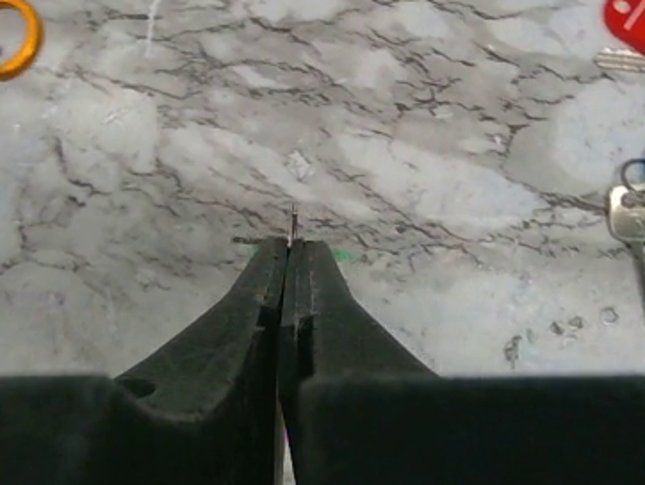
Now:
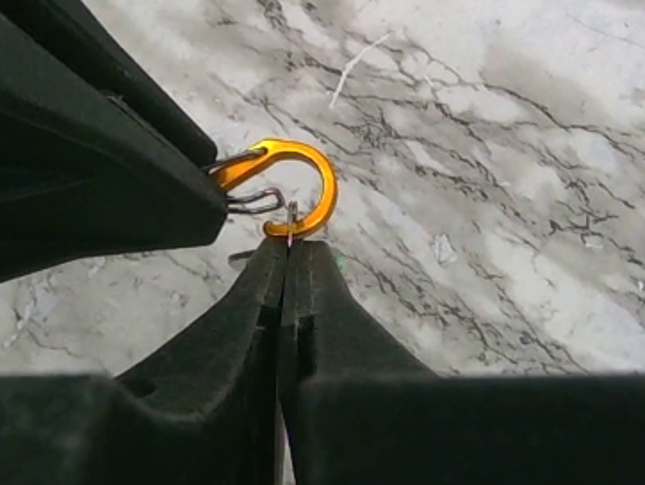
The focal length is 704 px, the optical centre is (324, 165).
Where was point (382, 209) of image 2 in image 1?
[228, 145]
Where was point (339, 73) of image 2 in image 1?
[145, 18]
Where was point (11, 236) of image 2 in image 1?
moved
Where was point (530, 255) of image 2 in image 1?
[385, 145]
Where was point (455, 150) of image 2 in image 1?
[284, 61]
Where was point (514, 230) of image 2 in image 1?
[363, 125]
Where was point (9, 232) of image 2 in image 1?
moved
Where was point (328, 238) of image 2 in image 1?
[186, 191]
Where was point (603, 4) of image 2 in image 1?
out of view
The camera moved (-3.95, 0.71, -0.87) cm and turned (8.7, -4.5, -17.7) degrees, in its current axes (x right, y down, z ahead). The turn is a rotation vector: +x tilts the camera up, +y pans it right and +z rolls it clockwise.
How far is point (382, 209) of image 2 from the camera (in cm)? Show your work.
Match in image 1: (228, 145)
Lens distortion: small
With the camera's turn undone = (228, 145) rotated by (-8.7, 4.5, 17.7) degrees = (277, 231)
Parallax in x = 277 - 382 = -105 px
Pixels from centre = 277 - 324 = -47 px
Depth = (focal length * move right - pixels from centre * move ahead) / parallax = (704 * (-3.95) - (-47) * (-0.87)) / (-105) = (-2780.8 - 40.89) / (-105) = -2821.69 / (-105) = 26.9 cm
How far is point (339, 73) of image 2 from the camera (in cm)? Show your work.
Match in image 1: (145, 18)
Lens distortion: small
With the camera's turn undone = (145, 18) rotated by (-8.7, 4.5, 17.7) degrees = (240, 90)
Parallax in x = 240 - 339 = -99 px
Pixels from centre = 240 - 324 = -84 px
Depth = (focal length * move right - pixels from centre * move ahead) / parallax = (704 * (-3.95) - (-84) * (-0.87)) / (-99) = (-2780.8 - 73.08) / (-99) = -2853.88 / (-99) = 28.8 cm
